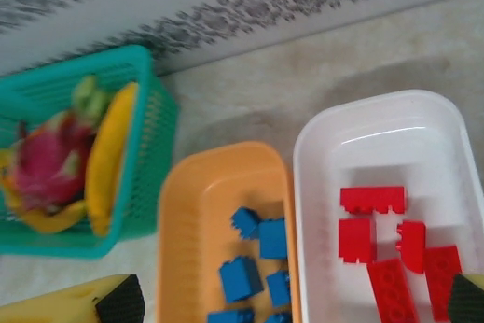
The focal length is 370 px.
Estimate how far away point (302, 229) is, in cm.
35.4
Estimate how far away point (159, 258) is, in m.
0.404
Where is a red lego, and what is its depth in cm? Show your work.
Location: (394, 303)
Edge pixels: (376, 301), (410, 292)
Apparent size = sqrt((410 - 376)^2 + (301 - 292)^2) = 35 px
True size: about 3.2 cm
Depth = focal length * true size / apparent size = 370 * 3.2 / 35 = 33.8 cm
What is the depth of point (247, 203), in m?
0.451
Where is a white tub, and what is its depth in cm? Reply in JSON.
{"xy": [405, 138], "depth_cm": 39.5}
